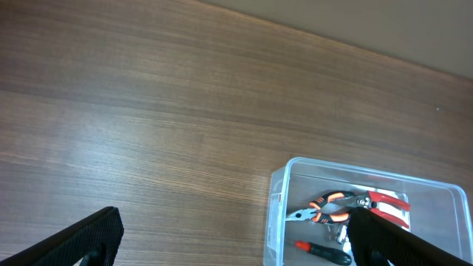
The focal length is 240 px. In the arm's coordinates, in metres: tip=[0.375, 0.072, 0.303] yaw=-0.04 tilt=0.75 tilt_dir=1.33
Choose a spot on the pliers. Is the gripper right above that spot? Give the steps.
Pliers: at (344, 198)
Where the gripper would land: (201, 204)
Gap right in the picture: about 0.253 m
Gap up in the picture: about 0.012 m
Picture right, in the arm's axes = (cos(yaw), sin(yaw)) = (cos(-0.04), sin(-0.04)) = (0.999, -0.040)
Picture up, in the arm's axes = (-sin(yaw), cos(yaw)) = (0.040, 0.999)
Move = gap right * picture right + gap up * picture up = 0.253 * (0.999, -0.040) + 0.012 * (0.040, 0.999) = (0.253, 0.002) m
New position = tip + move = (0.375, 0.072) + (0.253, 0.002) = (0.628, 0.074) m
Distance to move = sqrt(0.253^2 + 0.002^2) = 0.253 m
Lined up (within 0.02 m)? 0.253 >= 0.02, so no
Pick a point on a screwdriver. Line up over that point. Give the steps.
Screwdriver: at (334, 255)
Where the gripper would land: (201, 204)
Gap right in the picture: about 0.226 m
Gap up in the picture: about -0.082 m
Picture right, in the arm's axes = (cos(yaw), sin(yaw)) = (cos(-0.04), sin(-0.04)) = (0.999, -0.040)
Picture up, in the arm's axes = (-sin(yaw), cos(yaw)) = (0.040, 0.999)
Move = gap right * picture right + gap up * picture up = 0.226 * (0.999, -0.040) + (-0.082) * (0.040, 0.999) = (0.222, -0.091) m
New position = tip + move = (0.375, 0.072) + (0.222, -0.091) = (0.597, -0.019) m
Distance to move = sqrt(0.222^2 + (-0.091)^2) = 0.240 m
Lined up already (within 0.02 m)? 0.240 >= 0.02, so no
